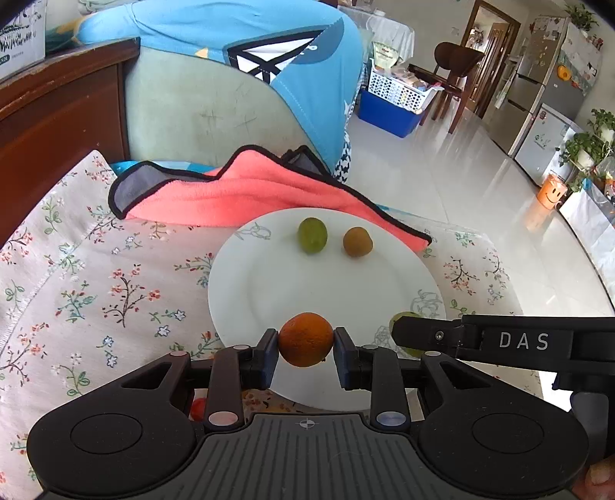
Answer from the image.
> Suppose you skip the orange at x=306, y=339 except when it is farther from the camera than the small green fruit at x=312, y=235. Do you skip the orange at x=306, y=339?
yes
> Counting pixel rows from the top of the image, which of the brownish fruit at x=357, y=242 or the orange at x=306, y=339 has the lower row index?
the brownish fruit
